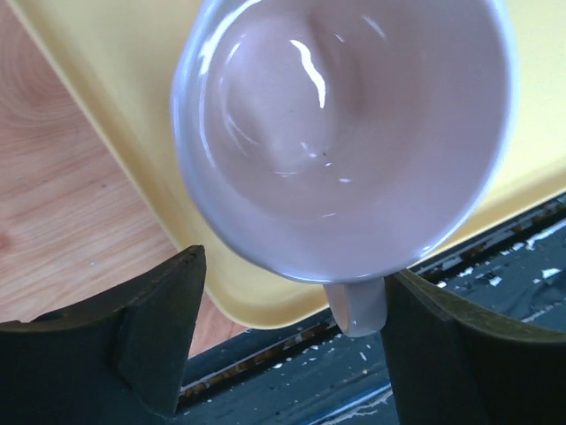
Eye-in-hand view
[request] Give me the depth of the point at [322, 321]. Answer in meters. Format: JSON
[reply] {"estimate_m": 0.227}
[request] What's the spatial distance between the point at [179, 184] and the point at [146, 356]? Answer in meters. Format: JSON
[reply] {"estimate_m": 0.096}
[request] please estimate depth for the point at [179, 184]
Answer in meters. Format: JSON
[reply] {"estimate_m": 0.169}
[request] does the camera sit more than 0.07 metres from the point at [146, 356]
Format: JSON
[reply] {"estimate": true}
